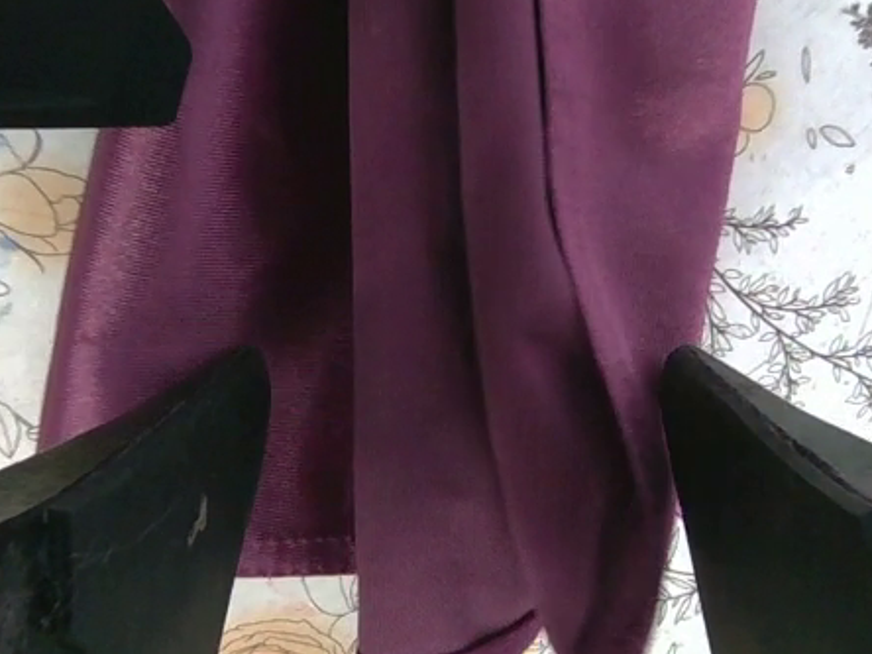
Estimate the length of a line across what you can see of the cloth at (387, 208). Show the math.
Actual size ≈ 10.6 cm
Edge pixels: (95, 160), (711, 263)
Apparent size = √((711 − 95)² + (263 − 160)²) = 625 px
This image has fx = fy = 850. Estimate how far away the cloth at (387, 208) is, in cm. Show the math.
Depth = focal length × actual size / apparent size = 850 × 10.6 / 625 = 14.4 cm
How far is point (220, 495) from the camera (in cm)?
12.3
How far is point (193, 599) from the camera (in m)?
0.11
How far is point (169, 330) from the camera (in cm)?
14.0
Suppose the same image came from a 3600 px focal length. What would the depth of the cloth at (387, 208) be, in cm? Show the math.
Depth = focal length × actual size / apparent size = 3600 × 10.6 / 625 = 61.1 cm
